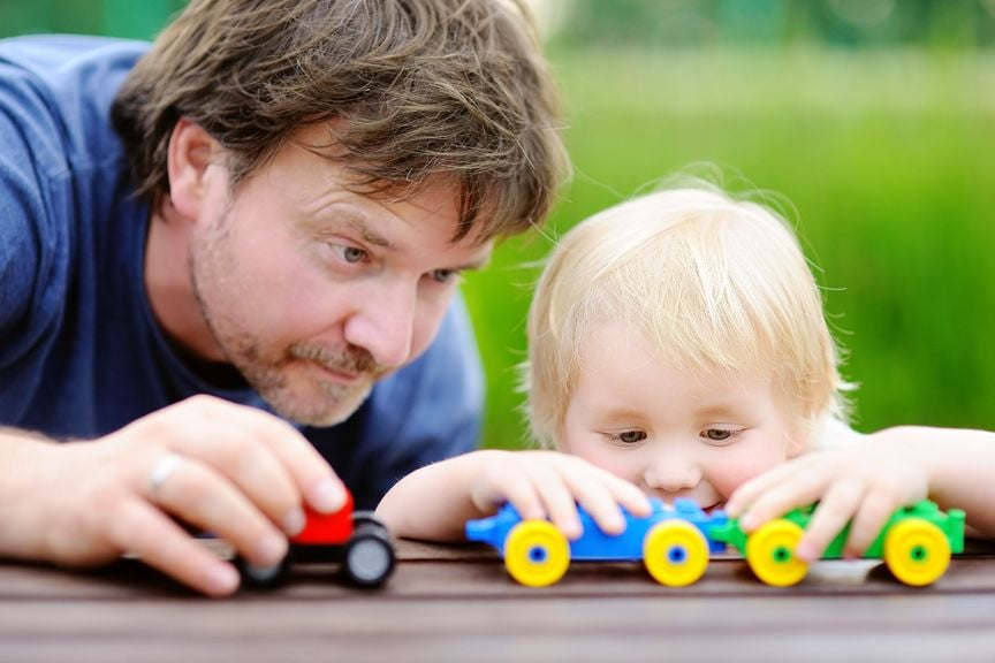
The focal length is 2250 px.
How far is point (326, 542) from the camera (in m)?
0.932
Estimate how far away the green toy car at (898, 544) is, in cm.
95.9
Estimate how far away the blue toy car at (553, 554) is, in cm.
95.4
